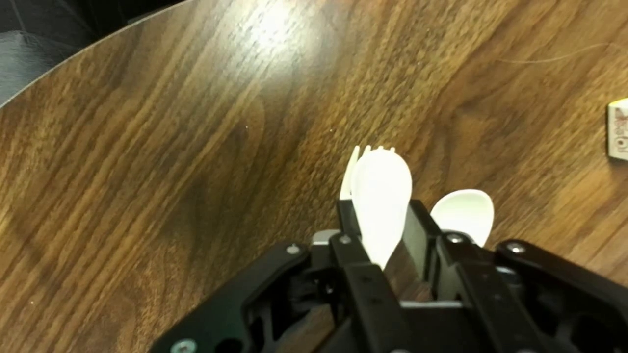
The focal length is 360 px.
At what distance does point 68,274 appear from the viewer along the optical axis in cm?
20.4

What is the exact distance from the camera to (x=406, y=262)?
21.9 centimetres

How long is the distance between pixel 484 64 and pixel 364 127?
0.070 metres

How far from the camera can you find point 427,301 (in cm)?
22.9

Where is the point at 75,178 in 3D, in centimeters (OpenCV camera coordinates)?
(-12.7, 0.0, 18.9)

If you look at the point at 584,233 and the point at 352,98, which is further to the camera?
the point at 584,233

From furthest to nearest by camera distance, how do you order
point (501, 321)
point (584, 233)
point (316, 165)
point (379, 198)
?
1. point (584, 233)
2. point (316, 165)
3. point (379, 198)
4. point (501, 321)

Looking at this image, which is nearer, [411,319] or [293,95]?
[411,319]

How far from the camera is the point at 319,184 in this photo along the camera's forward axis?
20.1 cm

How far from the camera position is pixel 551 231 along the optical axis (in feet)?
0.725

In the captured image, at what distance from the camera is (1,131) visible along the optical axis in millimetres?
179

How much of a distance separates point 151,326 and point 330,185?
0.138m

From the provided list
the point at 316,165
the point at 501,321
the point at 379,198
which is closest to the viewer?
the point at 501,321

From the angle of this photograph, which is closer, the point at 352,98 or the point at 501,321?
the point at 501,321

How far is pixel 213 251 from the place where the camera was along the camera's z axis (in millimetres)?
207

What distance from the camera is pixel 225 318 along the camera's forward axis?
3.51 inches

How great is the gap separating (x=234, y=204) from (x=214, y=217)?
1.4cm

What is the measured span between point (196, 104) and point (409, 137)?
115 mm

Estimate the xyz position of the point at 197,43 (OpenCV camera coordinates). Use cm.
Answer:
(-5.8, -6.6, 17.6)

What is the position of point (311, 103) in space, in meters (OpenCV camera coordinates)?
(-0.003, -0.040, 0.188)

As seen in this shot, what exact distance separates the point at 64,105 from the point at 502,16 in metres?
0.224

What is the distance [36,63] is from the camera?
817mm

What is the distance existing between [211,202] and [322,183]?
6.2cm
